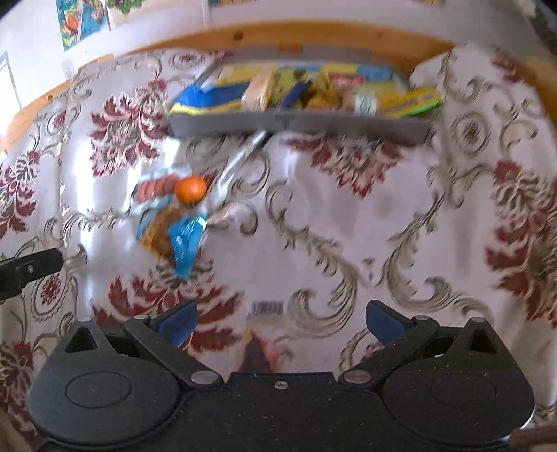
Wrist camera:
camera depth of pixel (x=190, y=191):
27.1cm.
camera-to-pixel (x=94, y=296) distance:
22.2cm.
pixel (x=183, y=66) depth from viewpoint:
37.3cm.
